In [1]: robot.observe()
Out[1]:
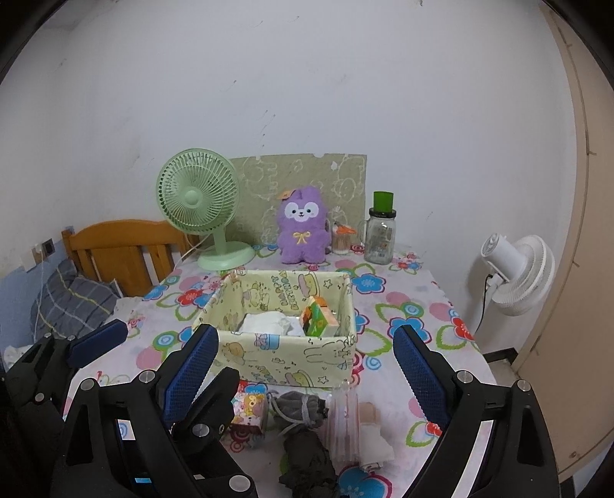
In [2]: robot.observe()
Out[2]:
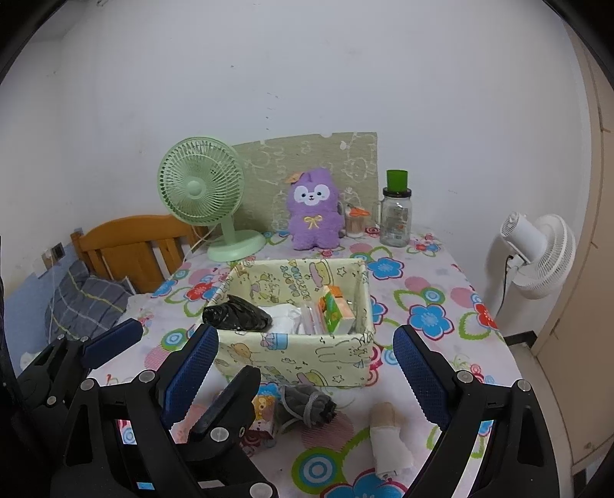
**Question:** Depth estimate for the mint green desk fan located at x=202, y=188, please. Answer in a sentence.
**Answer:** Measured from the camera, the mint green desk fan located at x=202, y=188 is 45.8 centimetres away.

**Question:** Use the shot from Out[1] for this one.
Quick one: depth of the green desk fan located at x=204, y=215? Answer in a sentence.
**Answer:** Looking through the camera, the green desk fan located at x=204, y=215 is about 51.0 centimetres away.

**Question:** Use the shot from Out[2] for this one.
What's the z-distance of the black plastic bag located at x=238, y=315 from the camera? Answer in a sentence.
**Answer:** The black plastic bag located at x=238, y=315 sits 25.3 centimetres from the camera.

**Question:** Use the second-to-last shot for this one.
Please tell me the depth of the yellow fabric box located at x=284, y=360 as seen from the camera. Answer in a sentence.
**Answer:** Relative to the camera, the yellow fabric box located at x=284, y=360 sits at a depth of 25.7 centimetres.

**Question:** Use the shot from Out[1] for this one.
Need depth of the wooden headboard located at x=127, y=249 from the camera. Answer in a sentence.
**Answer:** The z-distance from the camera to the wooden headboard located at x=127, y=249 is 78.4 centimetres.

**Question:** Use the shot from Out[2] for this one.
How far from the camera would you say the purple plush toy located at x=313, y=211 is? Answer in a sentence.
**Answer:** The picture puts the purple plush toy located at x=313, y=211 at a depth of 57.1 centimetres.

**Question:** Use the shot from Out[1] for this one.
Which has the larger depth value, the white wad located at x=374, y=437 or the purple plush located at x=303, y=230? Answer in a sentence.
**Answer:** Between the white wad located at x=374, y=437 and the purple plush located at x=303, y=230, the object deeper in the scene is the purple plush.

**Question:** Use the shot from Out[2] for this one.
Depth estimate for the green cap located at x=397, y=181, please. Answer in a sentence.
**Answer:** The camera sees the green cap located at x=397, y=181 at a depth of 49.2 centimetres.

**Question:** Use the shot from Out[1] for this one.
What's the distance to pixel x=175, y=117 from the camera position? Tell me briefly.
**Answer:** Pixel x=175, y=117 has a depth from the camera of 58.8 centimetres.

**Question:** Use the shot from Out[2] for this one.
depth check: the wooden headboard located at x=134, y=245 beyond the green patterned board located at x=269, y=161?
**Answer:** yep

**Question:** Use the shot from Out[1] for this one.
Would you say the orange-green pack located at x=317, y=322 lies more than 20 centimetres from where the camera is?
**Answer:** yep

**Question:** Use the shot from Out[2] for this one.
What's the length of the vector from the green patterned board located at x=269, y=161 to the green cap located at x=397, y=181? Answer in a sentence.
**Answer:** The green cap located at x=397, y=181 lies at a distance from the green patterned board located at x=269, y=161 of about 36.2 centimetres.

